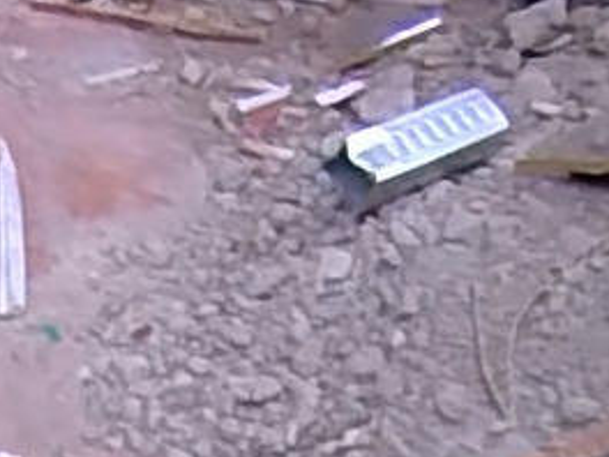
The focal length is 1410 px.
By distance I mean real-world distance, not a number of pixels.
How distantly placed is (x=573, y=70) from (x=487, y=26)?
0.077 metres

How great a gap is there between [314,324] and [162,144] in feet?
0.589

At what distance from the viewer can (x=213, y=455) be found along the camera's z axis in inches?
22.99

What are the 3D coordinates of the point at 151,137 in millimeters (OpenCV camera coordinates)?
(-84, -50, 768)

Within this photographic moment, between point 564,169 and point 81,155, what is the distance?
25.3 cm

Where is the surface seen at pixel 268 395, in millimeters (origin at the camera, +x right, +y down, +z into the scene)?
(-15, 70, 602)

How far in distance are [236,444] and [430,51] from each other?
1.046ft

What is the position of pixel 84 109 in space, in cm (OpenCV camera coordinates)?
(-12.4, -6.7, 78.9)

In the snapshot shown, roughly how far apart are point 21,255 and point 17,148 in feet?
0.299

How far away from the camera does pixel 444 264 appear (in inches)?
25.35

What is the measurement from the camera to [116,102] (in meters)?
0.795

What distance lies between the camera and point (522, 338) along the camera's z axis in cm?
59.6

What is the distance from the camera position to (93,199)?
2.363ft

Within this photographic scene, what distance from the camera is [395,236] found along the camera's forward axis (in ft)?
2.185

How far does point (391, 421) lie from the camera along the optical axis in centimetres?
58.7

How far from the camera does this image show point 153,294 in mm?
663

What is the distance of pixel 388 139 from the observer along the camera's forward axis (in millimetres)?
668

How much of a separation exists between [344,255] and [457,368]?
0.097 meters
